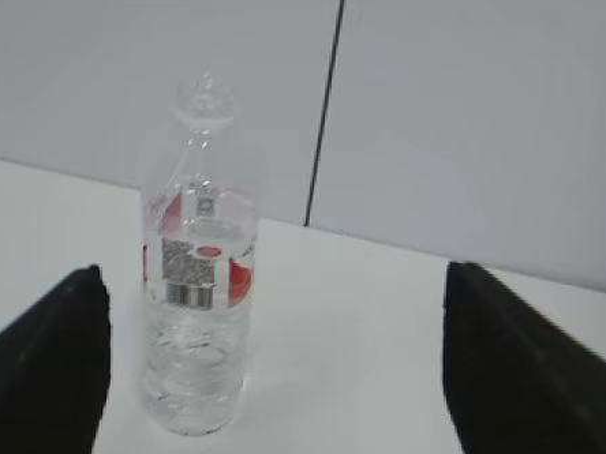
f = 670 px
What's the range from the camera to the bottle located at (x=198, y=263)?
about 337 mm
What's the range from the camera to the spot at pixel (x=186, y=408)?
about 401 mm
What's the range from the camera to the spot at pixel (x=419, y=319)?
about 556 mm
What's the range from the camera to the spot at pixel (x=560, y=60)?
about 492 mm
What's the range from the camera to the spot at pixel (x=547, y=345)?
about 91 mm
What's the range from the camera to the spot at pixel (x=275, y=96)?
about 550 mm
